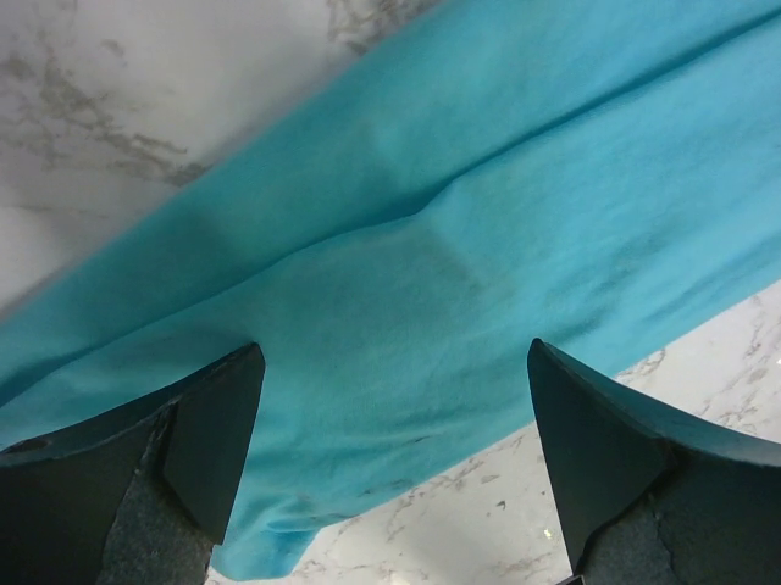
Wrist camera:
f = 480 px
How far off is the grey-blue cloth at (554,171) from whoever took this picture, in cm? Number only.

14.1

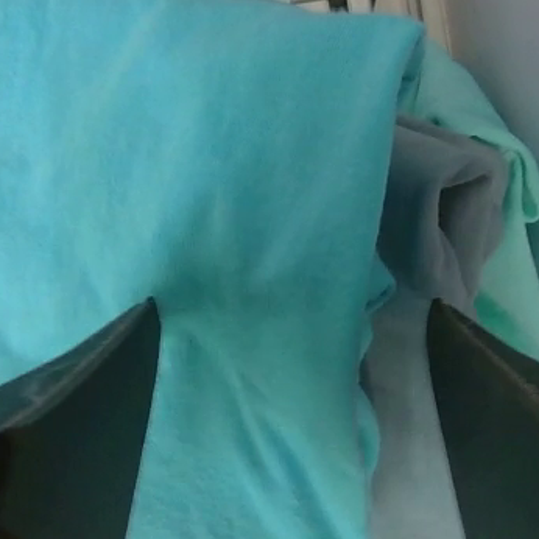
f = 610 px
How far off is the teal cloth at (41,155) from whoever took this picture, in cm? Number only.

16.1

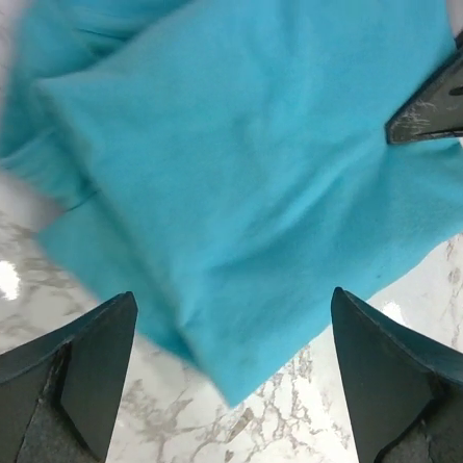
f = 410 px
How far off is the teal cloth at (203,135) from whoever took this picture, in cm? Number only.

18.0

